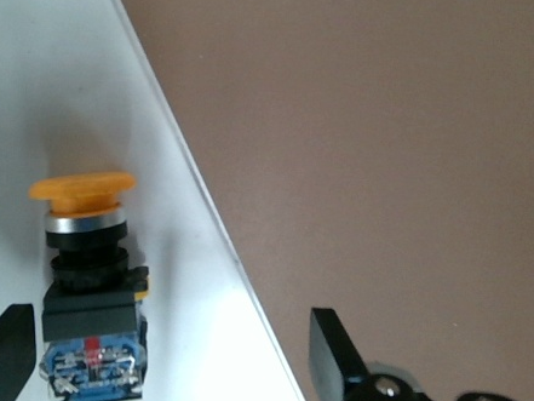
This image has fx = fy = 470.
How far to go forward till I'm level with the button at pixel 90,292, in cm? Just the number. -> 0.7
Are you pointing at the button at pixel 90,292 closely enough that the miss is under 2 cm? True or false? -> False.
